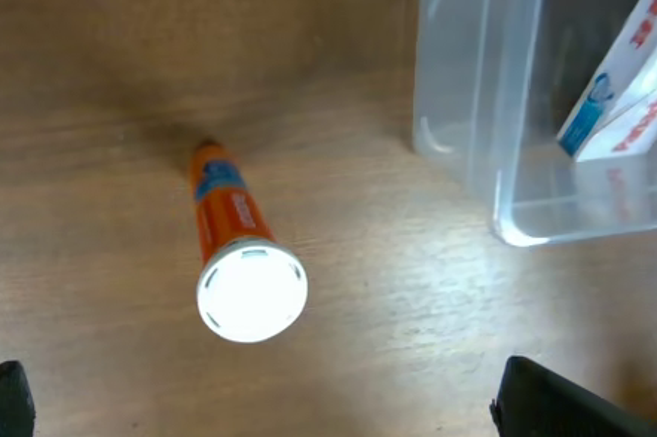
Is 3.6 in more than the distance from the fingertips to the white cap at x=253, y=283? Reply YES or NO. YES.
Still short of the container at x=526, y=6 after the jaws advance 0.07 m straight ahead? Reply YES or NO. YES.
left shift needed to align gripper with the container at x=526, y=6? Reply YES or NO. NO.
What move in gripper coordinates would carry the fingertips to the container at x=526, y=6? Right by 3.8 in, then up by 2.5 in, then forward by 4.9 in.
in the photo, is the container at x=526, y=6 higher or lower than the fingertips Higher.
